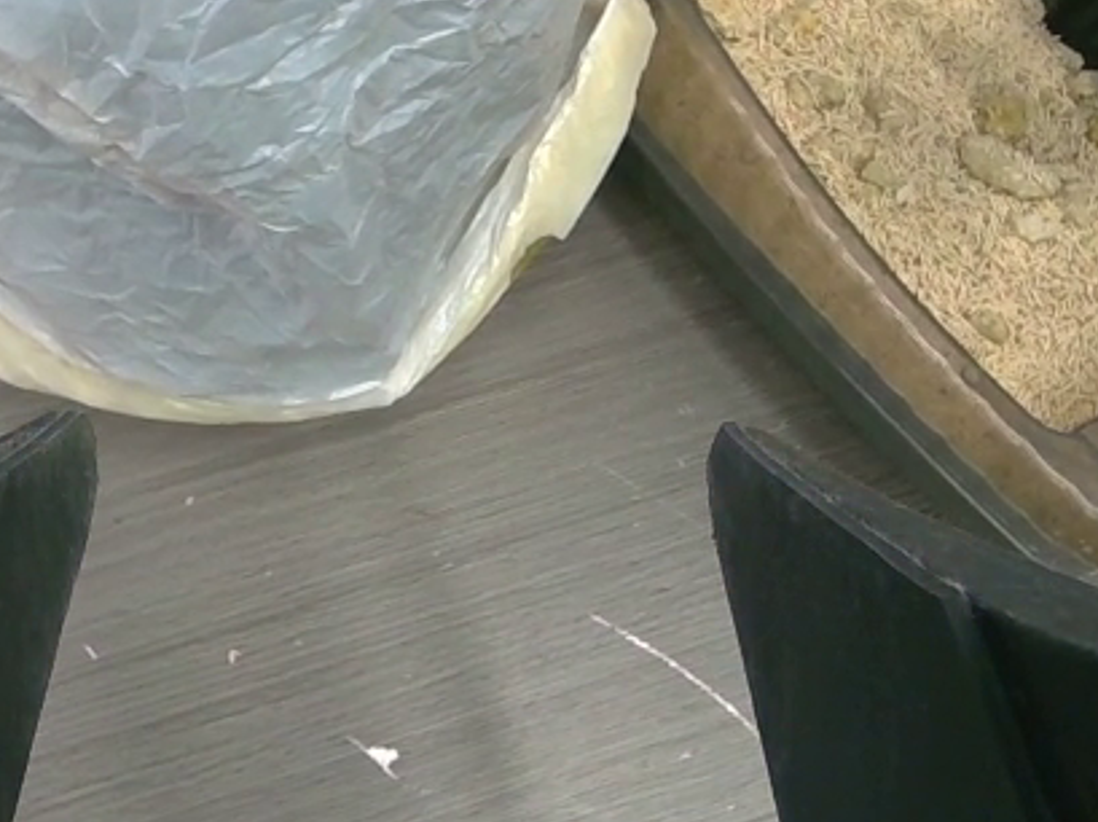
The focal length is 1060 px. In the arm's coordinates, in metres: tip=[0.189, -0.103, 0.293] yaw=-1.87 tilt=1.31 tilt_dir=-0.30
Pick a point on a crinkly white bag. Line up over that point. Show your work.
Crinkly white bag: pixel (173, 130)
Going straight down, the gripper lands at: (418, 670)
Offset right in the picture: about -0.049 m
Offset up in the picture: about 0.081 m
Picture right, in the arm's axes = (cos(yaw), sin(yaw)) = (cos(-1.87), sin(-1.87)) = (-0.295, -0.956)
Picture up, in the arm's axes = (-sin(yaw), cos(yaw)) = (0.956, -0.295)
Move = offset right * picture right + offset up * picture up = -0.049 * (-0.295, -0.956) + 0.081 * (0.956, -0.295) = (0.092, 0.023) m
New position = tip + move = (0.189, -0.103) + (0.092, 0.023) = (0.281, -0.080) m
Length of the move = sqrt(0.092^2 + 0.023^2) = 0.095 m
Lined up before moving (within 0.02 m)? 0.095 >= 0.02, so no
